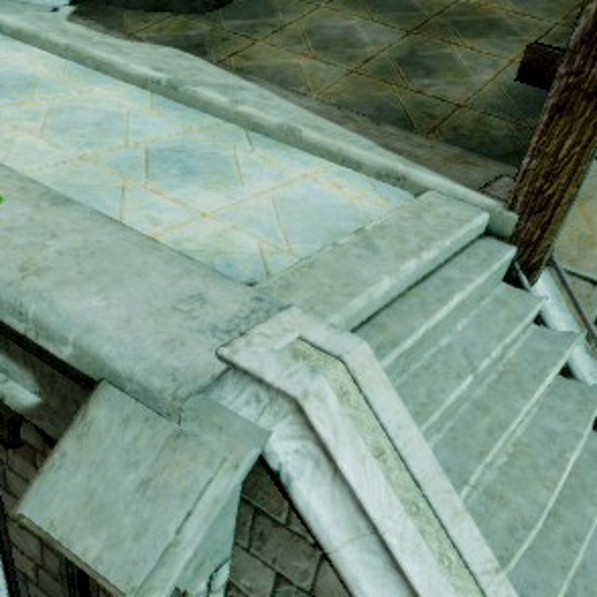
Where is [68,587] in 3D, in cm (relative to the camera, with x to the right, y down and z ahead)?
(-165, 205, 423)

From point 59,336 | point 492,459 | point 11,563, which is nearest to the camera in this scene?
point 59,336

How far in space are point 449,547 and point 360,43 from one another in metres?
5.08

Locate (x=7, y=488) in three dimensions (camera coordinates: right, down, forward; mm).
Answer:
(-1998, 1296, 4178)

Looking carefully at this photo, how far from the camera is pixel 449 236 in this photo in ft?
12.5

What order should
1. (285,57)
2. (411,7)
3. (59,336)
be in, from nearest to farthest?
(59,336)
(285,57)
(411,7)

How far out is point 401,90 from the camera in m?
5.78

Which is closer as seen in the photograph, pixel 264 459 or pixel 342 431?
pixel 342 431

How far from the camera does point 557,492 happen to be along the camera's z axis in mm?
3324

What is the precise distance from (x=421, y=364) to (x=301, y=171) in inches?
68.3

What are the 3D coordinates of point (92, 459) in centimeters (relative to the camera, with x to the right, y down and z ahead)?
(-75, 59, 224)

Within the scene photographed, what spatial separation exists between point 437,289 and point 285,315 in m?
1.18

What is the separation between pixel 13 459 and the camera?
395 cm

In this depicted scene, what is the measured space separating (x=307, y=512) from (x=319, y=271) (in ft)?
4.20

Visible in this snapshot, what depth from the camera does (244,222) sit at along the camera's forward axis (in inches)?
145

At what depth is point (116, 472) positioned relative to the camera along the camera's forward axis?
2201 millimetres

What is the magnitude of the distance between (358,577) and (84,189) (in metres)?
2.56

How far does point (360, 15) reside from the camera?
693 centimetres

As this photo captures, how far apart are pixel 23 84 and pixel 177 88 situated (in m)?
1.12

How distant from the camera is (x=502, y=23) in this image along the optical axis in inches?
270

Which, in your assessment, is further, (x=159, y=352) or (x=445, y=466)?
(x=445, y=466)

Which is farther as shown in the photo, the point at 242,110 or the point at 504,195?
the point at 242,110

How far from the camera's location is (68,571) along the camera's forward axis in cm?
415
